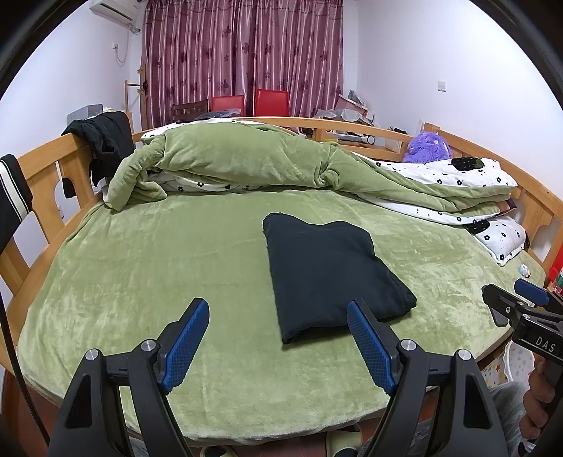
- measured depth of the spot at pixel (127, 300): 38.3 cm
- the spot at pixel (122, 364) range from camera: 6.3 cm
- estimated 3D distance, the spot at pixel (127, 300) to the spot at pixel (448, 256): 90.7 cm
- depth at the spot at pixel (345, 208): 74.5 cm
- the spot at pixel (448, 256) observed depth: 54.4 cm
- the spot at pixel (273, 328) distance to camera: 36.8 cm
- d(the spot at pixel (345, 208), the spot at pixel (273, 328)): 53.2 cm
